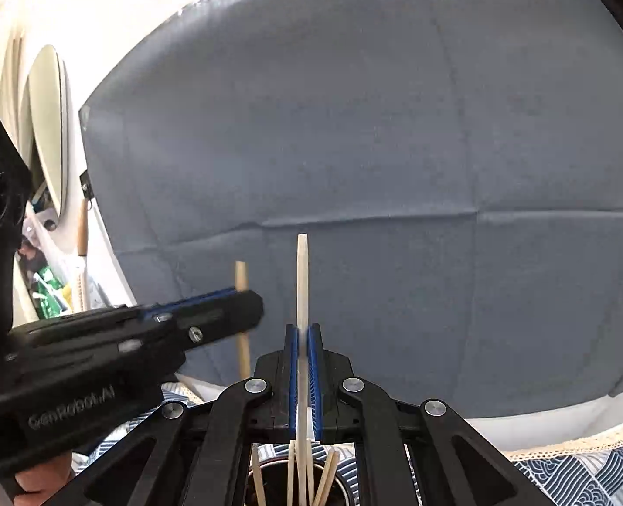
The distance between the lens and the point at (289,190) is 251 mm.
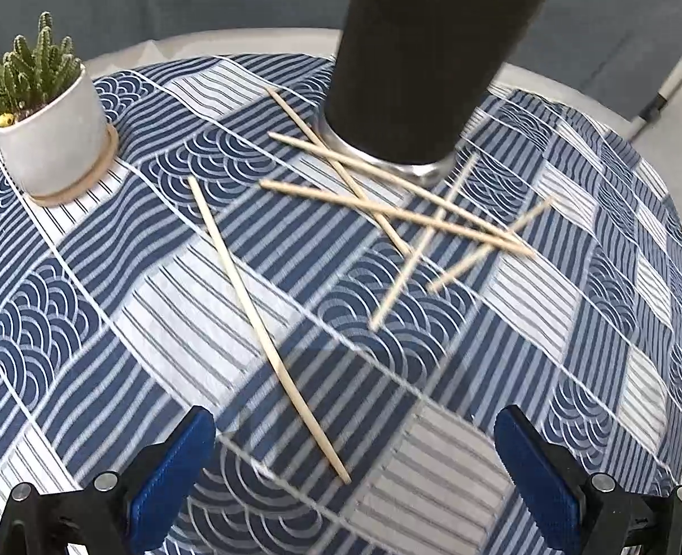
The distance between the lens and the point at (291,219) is 204 mm.
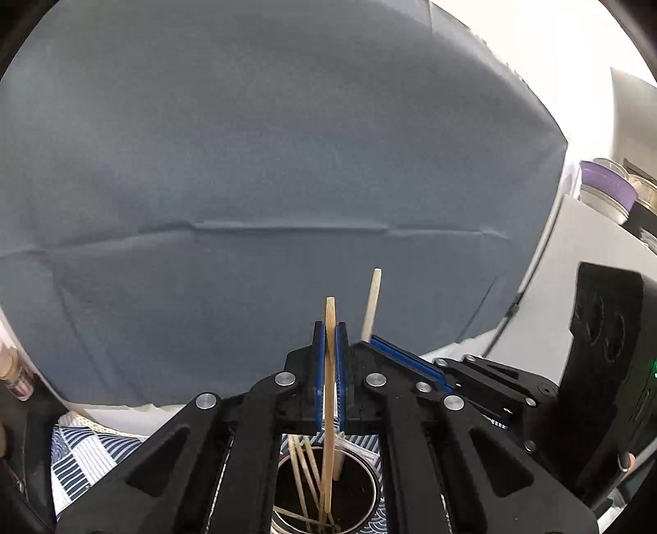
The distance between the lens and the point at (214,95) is 157 mm.
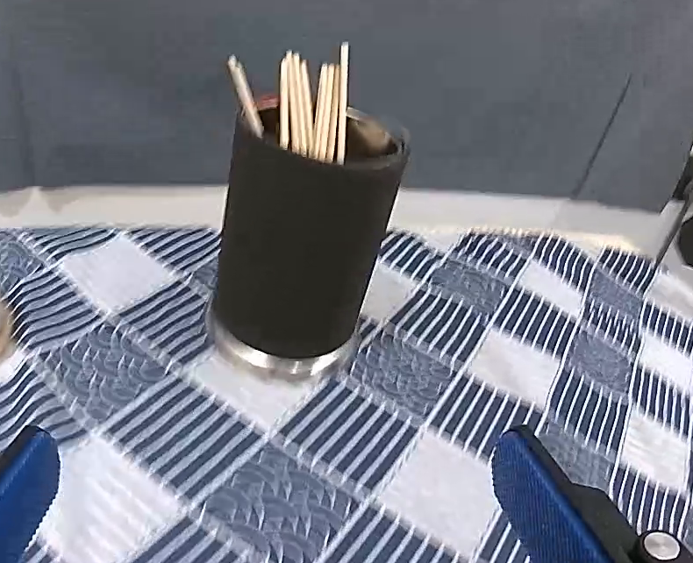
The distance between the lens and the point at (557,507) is 89 mm.
